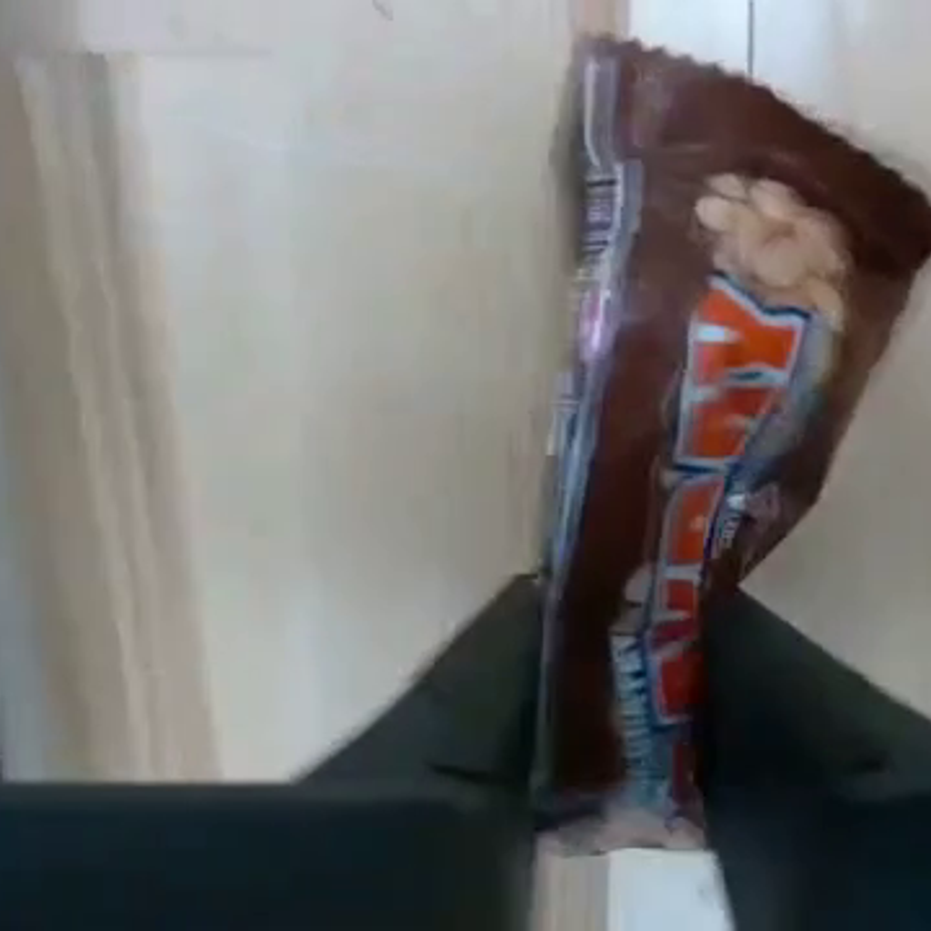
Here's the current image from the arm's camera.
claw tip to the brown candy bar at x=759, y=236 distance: 5.3 centimetres
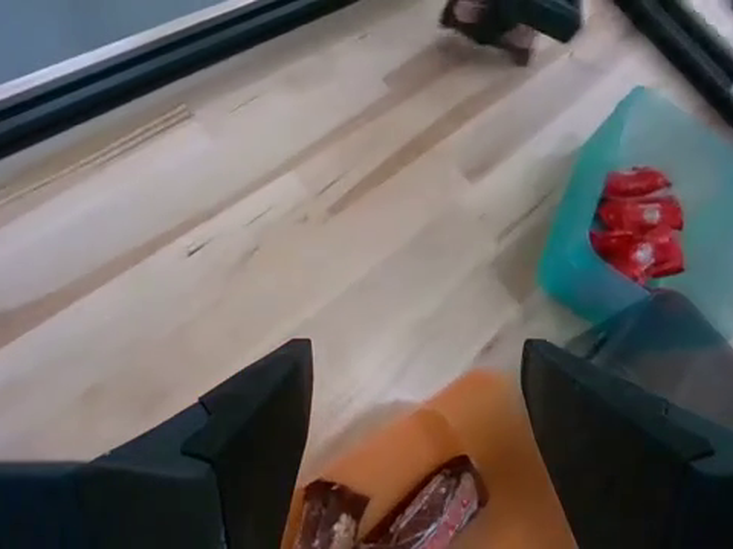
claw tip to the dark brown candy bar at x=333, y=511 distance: 17.6 centimetres
